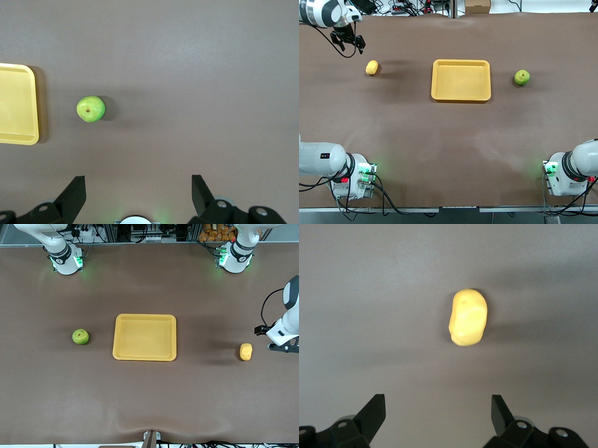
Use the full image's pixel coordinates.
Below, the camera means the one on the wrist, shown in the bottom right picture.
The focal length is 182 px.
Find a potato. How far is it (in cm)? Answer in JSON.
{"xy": [468, 317], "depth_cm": 26.3}
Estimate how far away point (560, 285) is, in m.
0.275
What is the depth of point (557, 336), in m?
0.300
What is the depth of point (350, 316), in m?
0.333
